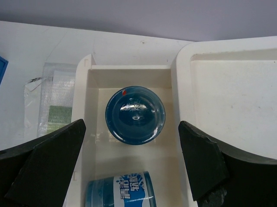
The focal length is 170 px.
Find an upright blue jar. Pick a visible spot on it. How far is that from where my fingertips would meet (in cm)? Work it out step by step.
Where the fingertips would meet: pixel (131, 124), depth ≈ 14.9 cm
Upright blue jar: pixel (135, 114), depth ≈ 17.9 cm
Ahead = object depth - fingertip depth = 17.9 - 14.9 = 3.0 cm
Right of the fingertips ≈ 0.3 cm
Down from the fingertips ≈ -0.8 cm
Total distance = sqrt(ahead^2 + right^2 + down^2) = sqrt(3.0^2 + 0.3^2 + (-0.8)^2) = 3.1 cm
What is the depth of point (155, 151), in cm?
23.9
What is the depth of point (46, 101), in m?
0.376
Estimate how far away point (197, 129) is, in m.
0.122
